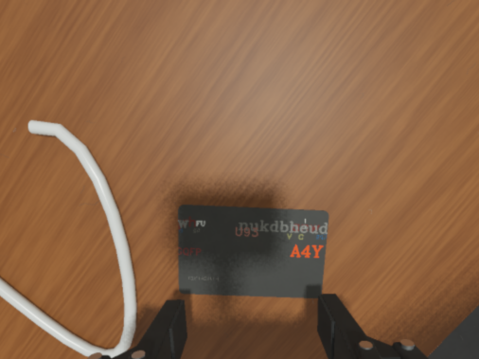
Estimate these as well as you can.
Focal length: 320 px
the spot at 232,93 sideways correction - Left: 1 centimeter
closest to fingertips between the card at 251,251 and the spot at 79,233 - The card at 251,251
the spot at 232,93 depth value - 17 centimeters
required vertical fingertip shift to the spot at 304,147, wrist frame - Up: 8 centimeters
